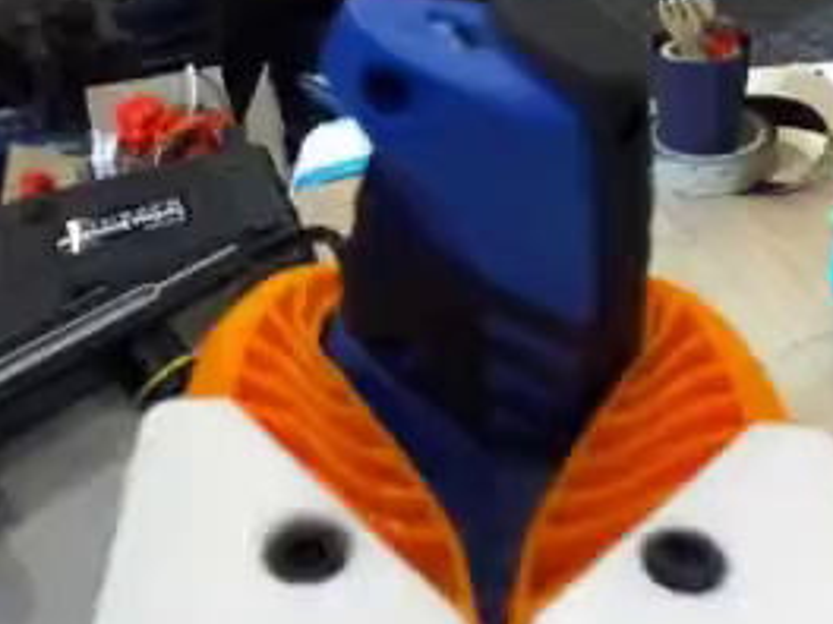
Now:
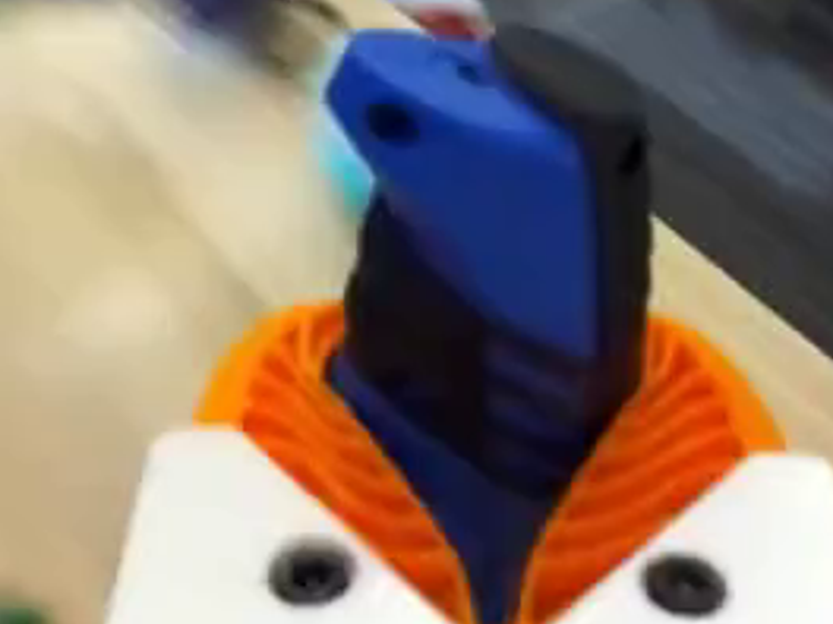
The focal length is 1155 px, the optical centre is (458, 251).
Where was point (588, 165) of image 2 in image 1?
on the gripper
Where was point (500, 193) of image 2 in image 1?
moved
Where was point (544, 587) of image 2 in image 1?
on the gripper
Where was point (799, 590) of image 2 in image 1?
on the gripper
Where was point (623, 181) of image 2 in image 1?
on the gripper
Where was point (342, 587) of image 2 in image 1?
on the gripper
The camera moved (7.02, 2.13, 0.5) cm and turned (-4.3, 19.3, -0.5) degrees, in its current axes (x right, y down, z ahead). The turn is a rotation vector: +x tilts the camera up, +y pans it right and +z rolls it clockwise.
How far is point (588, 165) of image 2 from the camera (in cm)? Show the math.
Same point in image 1: it moves with the camera, so can't triangulate
Depth by eye ≈ 14.7 cm
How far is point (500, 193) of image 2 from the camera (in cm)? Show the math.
Same point in image 1: it moved, so can't triangulate
Depth by eye ≈ 15.2 cm
